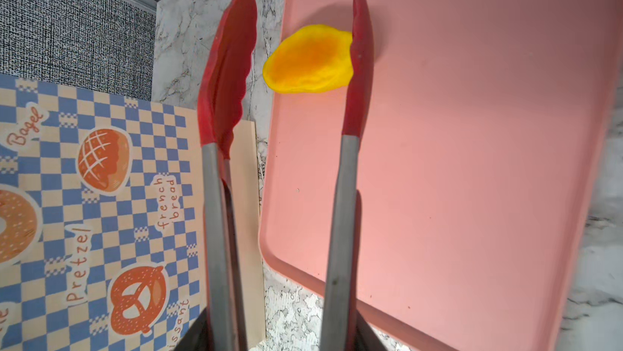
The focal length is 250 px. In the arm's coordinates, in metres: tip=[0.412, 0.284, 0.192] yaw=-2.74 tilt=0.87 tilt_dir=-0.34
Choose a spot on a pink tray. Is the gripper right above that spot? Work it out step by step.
Pink tray: at (501, 40)
Going straight down, the gripper lands at: (278, 321)
Offset right in the image ≈ 0.073 m
Offset up in the image ≈ 0.148 m
Image right, in the arm's axes = (cos(yaw), sin(yaw)) = (cos(-2.74), sin(-2.74)) = (-0.920, -0.391)
Image up, in the arm's axes = (-sin(yaw), cos(yaw)) = (0.391, -0.920)
Move = offset right × image right + offset up × image up = 0.073 × (-0.920, -0.391) + 0.148 × (0.391, -0.920) = (-0.009, -0.165) m
Target = tip + move = (0.412, 0.284) + (-0.009, -0.165) = (0.403, 0.119) m
Length of the move = √((-0.009)² + (-0.165)²) = 0.165 m
Lined up (within 0.02 m)? 0.165 ≥ 0.02, so no
